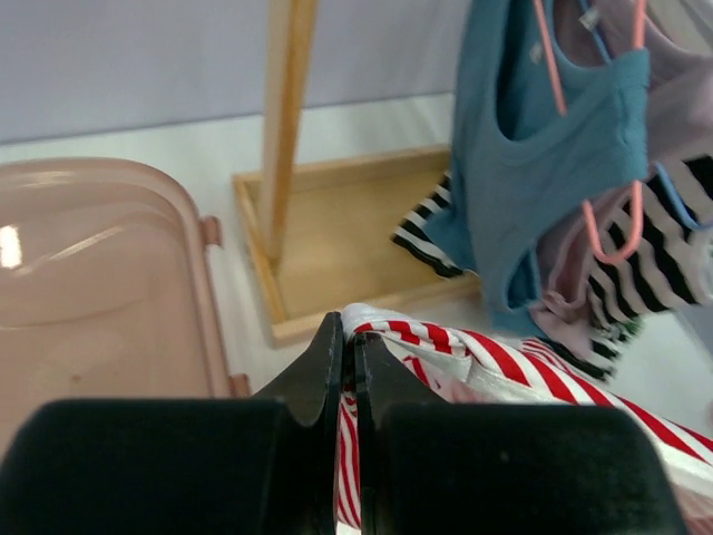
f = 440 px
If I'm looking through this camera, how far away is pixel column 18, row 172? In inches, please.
18.4 in.

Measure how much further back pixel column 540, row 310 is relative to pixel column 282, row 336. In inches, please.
3.3 in.

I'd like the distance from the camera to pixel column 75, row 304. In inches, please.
20.0 in.

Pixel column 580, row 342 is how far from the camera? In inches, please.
23.0 in.

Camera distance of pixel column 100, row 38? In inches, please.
20.2 in.

